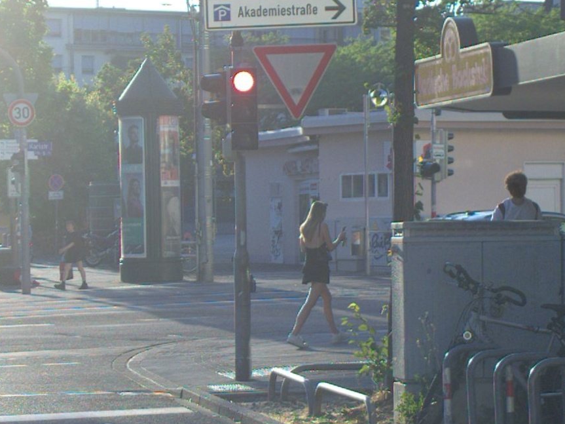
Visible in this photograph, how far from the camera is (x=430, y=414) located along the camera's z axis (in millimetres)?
15128

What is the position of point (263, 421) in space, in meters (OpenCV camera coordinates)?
(-0.15, 1.65, 17.83)

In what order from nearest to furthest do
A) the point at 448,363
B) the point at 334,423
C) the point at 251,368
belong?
the point at 448,363 < the point at 334,423 < the point at 251,368

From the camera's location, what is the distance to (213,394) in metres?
20.4

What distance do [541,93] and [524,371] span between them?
996 centimetres

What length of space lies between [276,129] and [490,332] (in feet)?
178

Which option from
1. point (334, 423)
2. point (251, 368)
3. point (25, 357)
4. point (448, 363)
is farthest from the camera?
point (25, 357)

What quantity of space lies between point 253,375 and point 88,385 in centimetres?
171

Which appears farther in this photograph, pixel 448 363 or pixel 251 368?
pixel 251 368

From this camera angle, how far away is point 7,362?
25528mm

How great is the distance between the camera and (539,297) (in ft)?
50.5

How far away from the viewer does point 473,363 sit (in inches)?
593

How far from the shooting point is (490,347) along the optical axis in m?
15.1

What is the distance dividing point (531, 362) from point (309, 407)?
5768mm

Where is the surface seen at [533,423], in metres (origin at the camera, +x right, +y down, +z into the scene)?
(1.68, 1.41, 15.11)

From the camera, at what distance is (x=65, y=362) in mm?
25604

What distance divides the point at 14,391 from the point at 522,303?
25.6 ft

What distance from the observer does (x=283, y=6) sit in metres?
22.1

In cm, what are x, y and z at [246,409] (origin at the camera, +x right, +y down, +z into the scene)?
(-30, 164, 1876)

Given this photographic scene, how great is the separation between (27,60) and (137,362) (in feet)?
109

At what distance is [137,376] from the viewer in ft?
77.5

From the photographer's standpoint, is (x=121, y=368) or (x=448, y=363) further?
(x=121, y=368)
